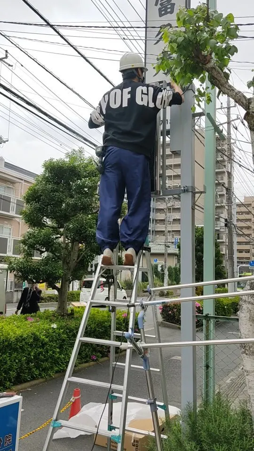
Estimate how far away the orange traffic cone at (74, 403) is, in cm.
462.1
